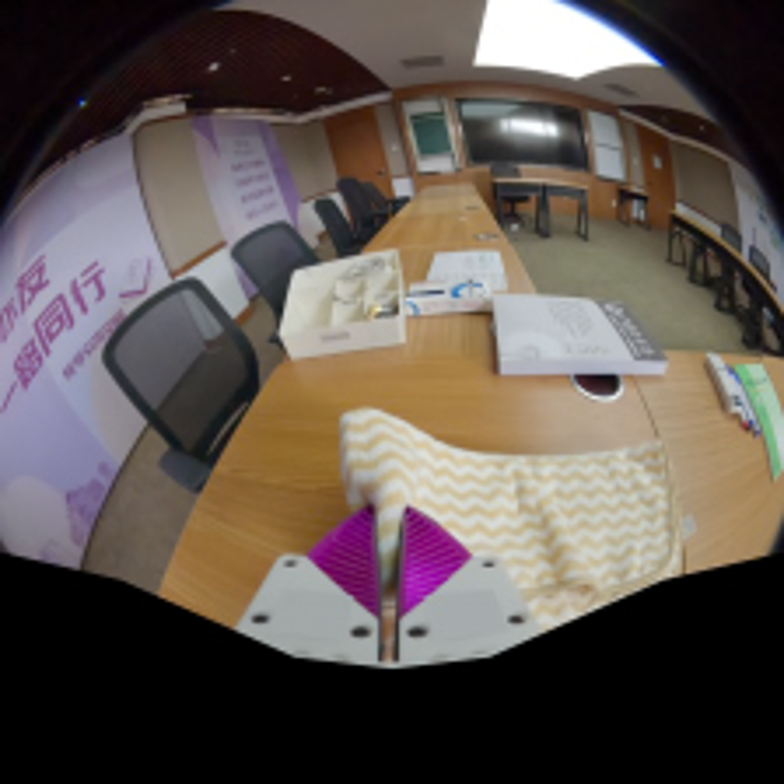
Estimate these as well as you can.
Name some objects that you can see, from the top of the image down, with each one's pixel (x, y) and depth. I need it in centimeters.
- black desk: [516, 187]; 275.3 cm
- black mesh office chair: [372, 190]; 263.8 cm
- black mesh office chair: [505, 190]; 282.9 cm
- black mesh office chair: [365, 222]; 208.2 cm
- black mesh office chair: [344, 239]; 165.8 cm
- black mesh office chair: [267, 257]; 118.9 cm
- white storage box: [355, 302]; 51.9 cm
- thick white book: [537, 334]; 41.9 cm
- black mesh office chair: [180, 358]; 75.7 cm

